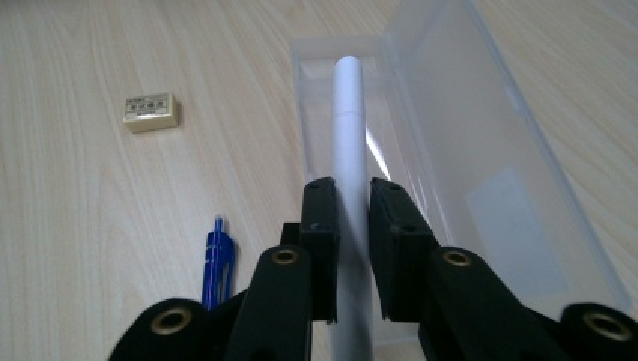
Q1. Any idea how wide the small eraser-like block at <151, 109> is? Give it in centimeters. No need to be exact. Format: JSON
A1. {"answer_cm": 3}

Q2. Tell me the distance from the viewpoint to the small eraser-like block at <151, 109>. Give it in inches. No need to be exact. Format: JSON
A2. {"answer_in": 9}

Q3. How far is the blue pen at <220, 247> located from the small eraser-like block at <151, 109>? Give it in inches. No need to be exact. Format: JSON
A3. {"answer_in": 4}

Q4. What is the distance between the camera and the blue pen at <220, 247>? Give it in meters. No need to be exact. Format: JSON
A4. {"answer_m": 0.18}

